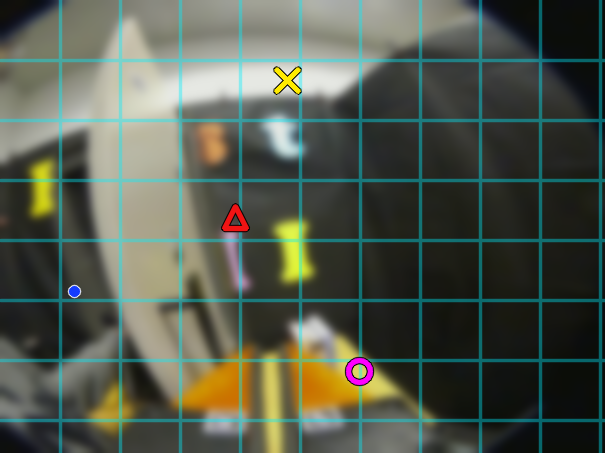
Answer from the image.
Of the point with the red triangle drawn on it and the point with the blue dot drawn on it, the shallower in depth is the point with the blue dot drawn on it.
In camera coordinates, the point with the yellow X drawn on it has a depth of 1143 mm.
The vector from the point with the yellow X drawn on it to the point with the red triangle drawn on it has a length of 946 mm.
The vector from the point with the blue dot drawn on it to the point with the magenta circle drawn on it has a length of 870 mm.
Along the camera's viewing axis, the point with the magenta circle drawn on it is 651 mm out.
